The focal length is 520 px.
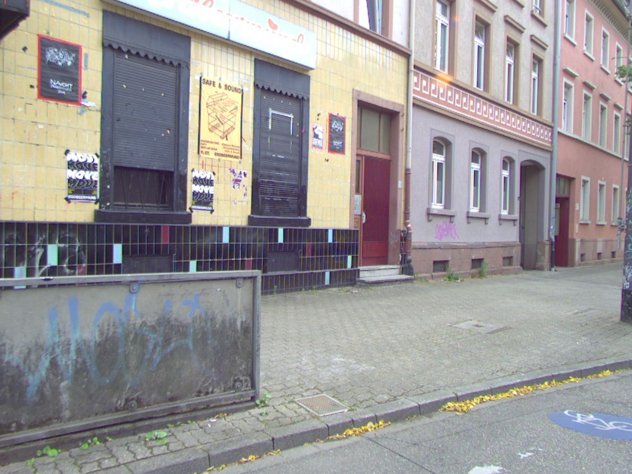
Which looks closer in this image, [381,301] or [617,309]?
[381,301]

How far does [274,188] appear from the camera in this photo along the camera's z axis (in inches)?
356

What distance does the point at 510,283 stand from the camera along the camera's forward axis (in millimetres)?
13227

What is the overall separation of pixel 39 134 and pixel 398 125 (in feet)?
26.6

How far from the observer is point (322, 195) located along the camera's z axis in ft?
32.7

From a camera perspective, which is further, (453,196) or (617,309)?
(453,196)

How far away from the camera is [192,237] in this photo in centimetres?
754

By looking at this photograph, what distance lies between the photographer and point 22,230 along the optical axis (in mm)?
5671

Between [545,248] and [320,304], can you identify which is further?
[545,248]

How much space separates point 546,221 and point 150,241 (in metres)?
16.4

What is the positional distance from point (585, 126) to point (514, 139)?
7254 millimetres

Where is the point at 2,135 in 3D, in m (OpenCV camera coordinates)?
(-3.61, -1.13, 5.59)

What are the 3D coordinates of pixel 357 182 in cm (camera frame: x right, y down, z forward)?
(82, -108, 1080)

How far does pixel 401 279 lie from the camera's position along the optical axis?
37.3 feet

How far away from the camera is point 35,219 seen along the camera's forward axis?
5.87 meters

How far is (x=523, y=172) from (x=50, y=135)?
58.7 feet

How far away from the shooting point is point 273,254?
9.13 meters

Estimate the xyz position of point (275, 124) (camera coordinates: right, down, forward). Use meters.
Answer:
(-0.72, -1.88, 8.98)

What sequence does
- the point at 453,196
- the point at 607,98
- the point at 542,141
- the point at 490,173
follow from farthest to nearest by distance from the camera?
the point at 607,98
the point at 542,141
the point at 490,173
the point at 453,196

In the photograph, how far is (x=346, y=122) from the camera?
33.9 ft

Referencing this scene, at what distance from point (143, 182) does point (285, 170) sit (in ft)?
9.28

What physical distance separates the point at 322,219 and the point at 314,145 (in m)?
1.36

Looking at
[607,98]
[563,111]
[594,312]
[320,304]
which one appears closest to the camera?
[320,304]
